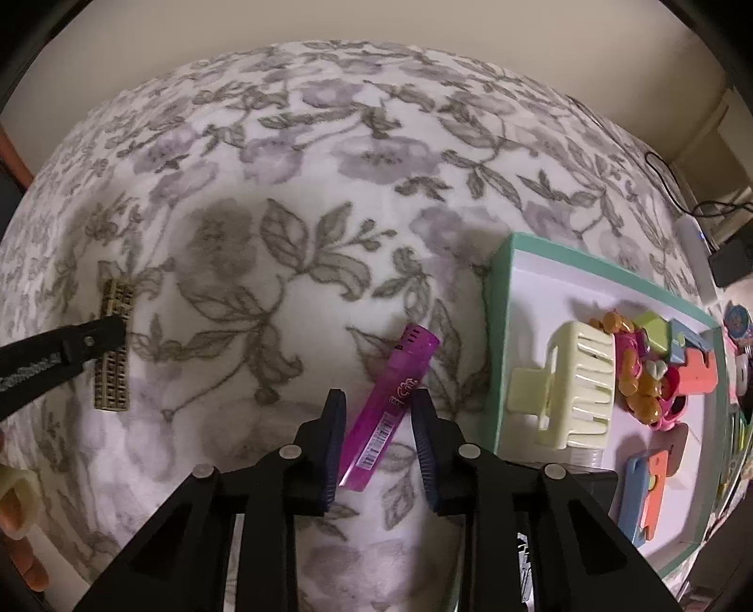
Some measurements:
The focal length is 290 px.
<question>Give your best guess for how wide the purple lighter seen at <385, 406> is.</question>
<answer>About 1.7 cm.</answer>
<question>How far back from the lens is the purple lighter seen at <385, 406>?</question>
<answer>It's roughly 11.6 cm from the lens.</answer>
